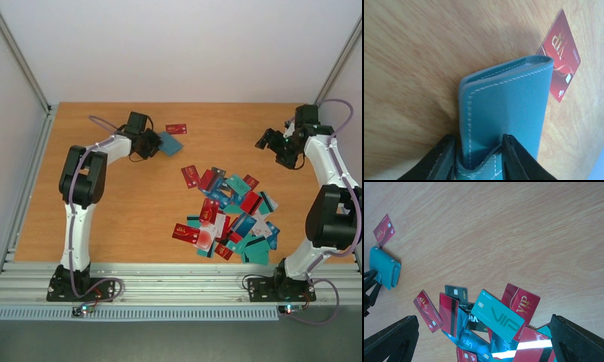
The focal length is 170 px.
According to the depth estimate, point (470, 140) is 8cm from the camera.
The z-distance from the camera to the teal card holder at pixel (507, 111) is 9cm.
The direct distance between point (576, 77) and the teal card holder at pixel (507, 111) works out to 15cm.
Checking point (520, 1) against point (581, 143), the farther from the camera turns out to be point (581, 143).
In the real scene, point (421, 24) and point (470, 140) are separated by 5cm, point to point.
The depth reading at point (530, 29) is 11cm.
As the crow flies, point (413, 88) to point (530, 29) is 8cm.
